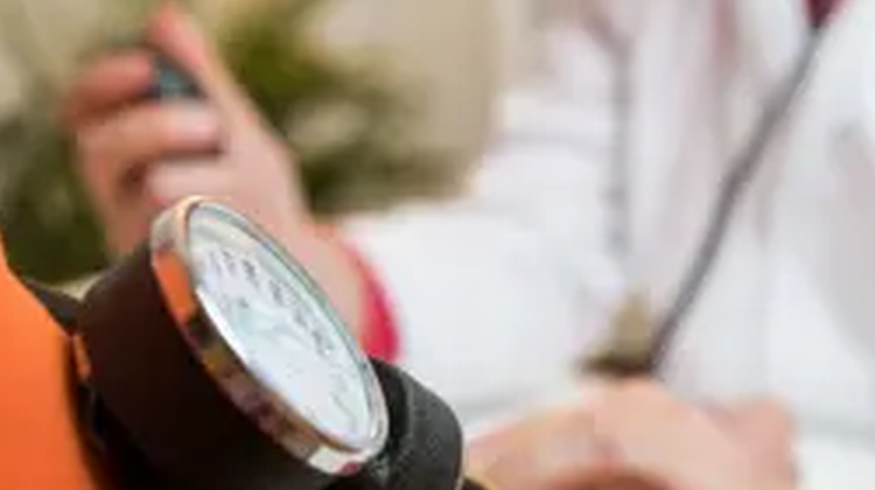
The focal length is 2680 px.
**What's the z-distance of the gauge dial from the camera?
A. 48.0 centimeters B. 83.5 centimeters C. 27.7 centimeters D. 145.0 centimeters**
A

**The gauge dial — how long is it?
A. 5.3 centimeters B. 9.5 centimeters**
A

